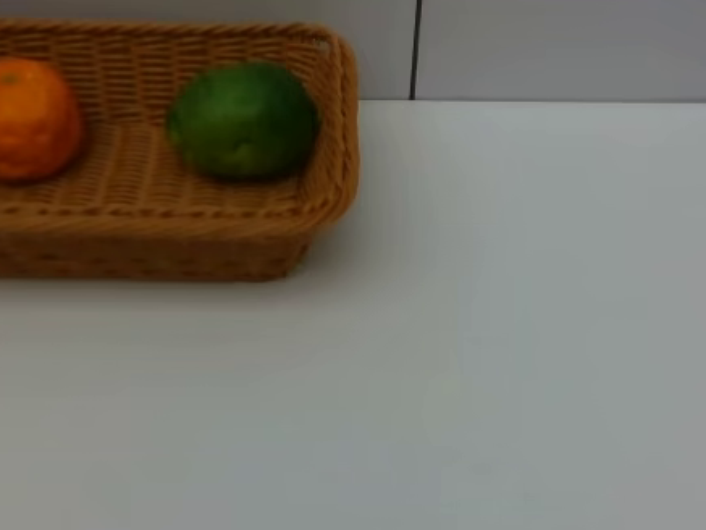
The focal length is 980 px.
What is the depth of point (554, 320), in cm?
52.8
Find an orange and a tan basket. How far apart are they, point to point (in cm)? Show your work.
Orange: at (16, 120), depth ≈ 55.6 cm
Tan basket: at (123, 215), depth ≈ 48.5 cm
Difference across the image ≈ 9.8 cm
Depth difference = 55.6 - 48.5 = 7.1 cm
Distance = √(difference across the image² + depth difference²) = √(9.8² + 7.1²) = 12.1 cm
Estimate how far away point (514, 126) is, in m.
0.65
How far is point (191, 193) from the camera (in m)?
0.59
